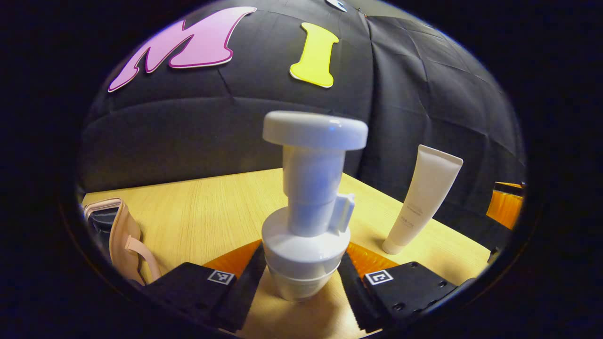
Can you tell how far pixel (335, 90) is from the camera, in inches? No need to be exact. It's 17 in away.
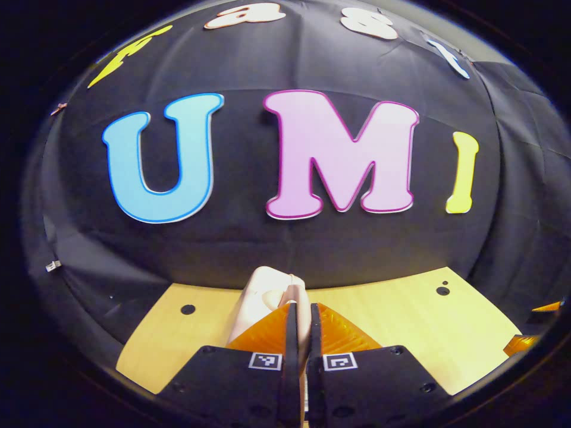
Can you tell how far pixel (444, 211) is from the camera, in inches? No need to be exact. It's 17 in away.
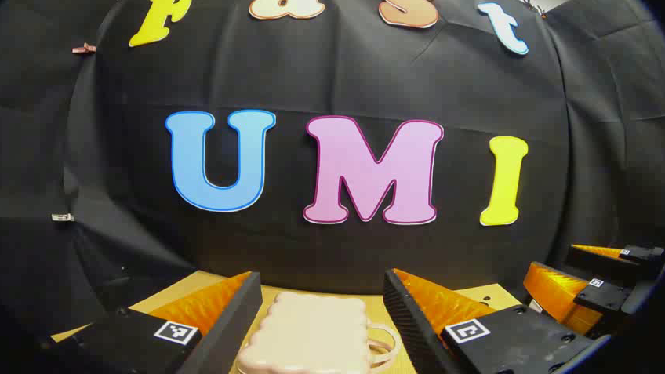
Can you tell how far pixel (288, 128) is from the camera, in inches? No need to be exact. It's 25 in away.
